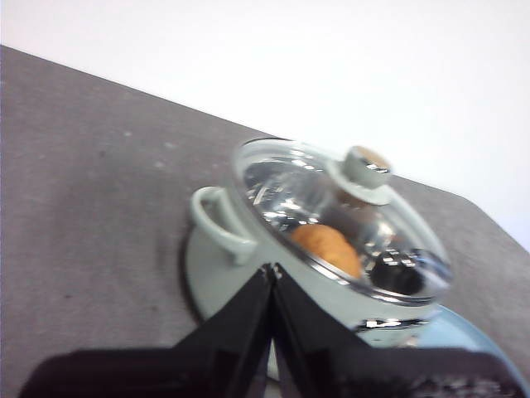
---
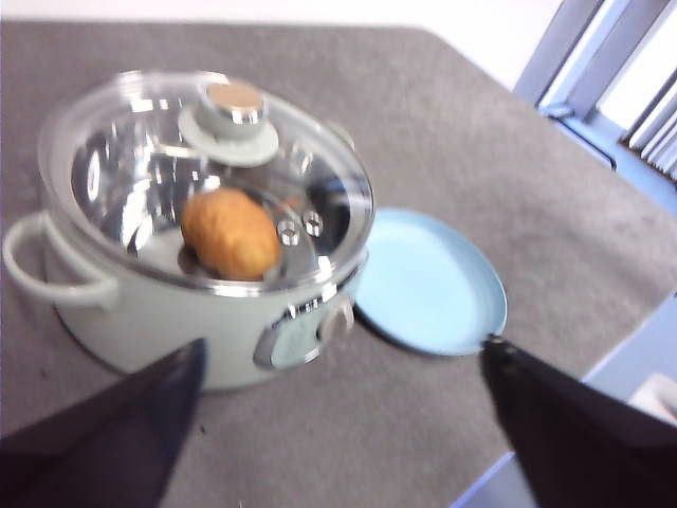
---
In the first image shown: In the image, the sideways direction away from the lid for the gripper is left.
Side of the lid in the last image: left.
